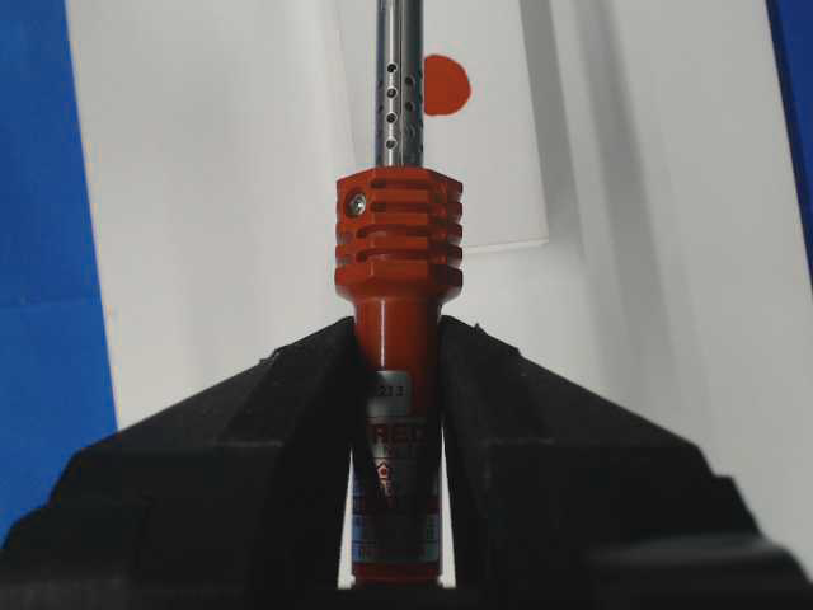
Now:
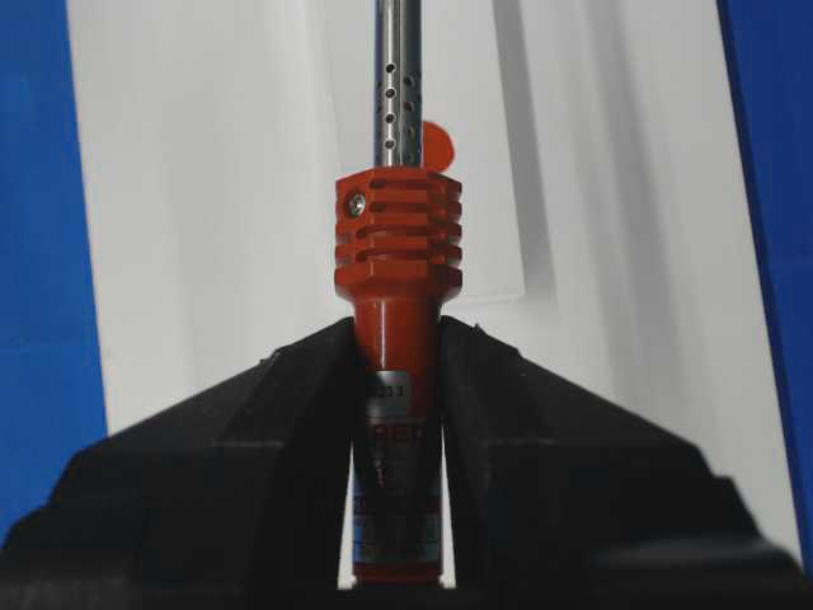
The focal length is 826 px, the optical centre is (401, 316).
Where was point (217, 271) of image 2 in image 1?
[222, 223]
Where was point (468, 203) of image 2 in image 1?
[485, 145]
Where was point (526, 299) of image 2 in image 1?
[549, 247]
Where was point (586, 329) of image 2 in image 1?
[613, 278]
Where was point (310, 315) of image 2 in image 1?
[320, 268]
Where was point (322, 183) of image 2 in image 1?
[330, 128]
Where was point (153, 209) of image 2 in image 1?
[153, 159]
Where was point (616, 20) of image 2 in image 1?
out of view
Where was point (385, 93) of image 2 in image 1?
moved
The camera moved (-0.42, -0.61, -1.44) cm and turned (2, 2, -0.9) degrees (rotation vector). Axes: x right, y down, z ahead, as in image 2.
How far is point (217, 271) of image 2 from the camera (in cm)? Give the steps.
Match in image 1: (222, 223)
Lens distortion: small
Without the rotation = (222, 223) rotated by (-2, -2, 0.9) degrees = (194, 248)
Shift in x = 194 − 217 = -23 px
Pixels from centre = 194 − 401 = -207 px
Depth = (focal length × move right − pixels from centre × move ahead) / shift = (826 × (-0.42) − (-207) × (-1.44)) / (-23) = (-346.92 − 298.08) / (-23) = -645 / (-23) = 28.0 cm
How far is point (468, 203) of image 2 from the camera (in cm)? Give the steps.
Match in image 1: (485, 145)
Lens distortion: small
Without the rotation = (485, 145) rotated by (-2, -2, 0.9) degrees = (458, 176)
Shift in y = 176 − 203 = -27 px
Pixels from centre = 176 − 316 = -140 px
Depth = (focal length × move down − pixels from centre × move ahead) / shift = (826 × (-0.61) − (-140) × (-1.44)) / (-27) = (-503.86 − 201.6) / (-27) = -705.46 / (-27) = 26.1 cm
